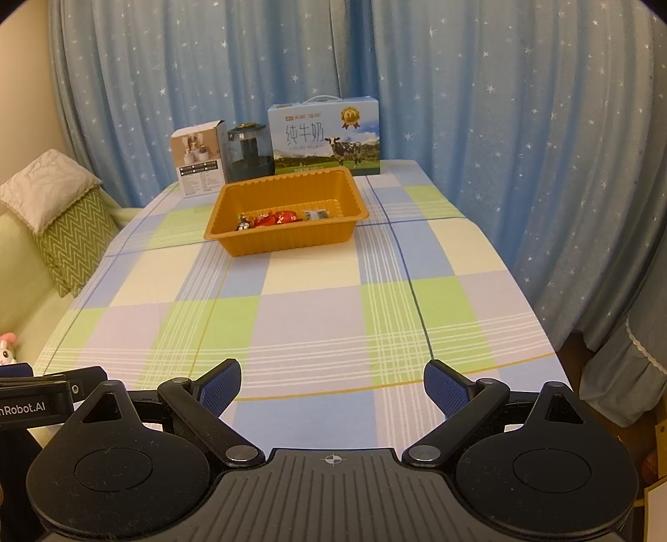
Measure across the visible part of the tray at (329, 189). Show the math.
Physical size ~ 27.4 cm
Edges: (208, 221), (363, 201)
Size in the image = sqrt((363 - 208)**2 + (221 - 201)**2) = 156 px
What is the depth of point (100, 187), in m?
1.271
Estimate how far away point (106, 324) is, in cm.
41.8
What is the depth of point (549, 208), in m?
0.926
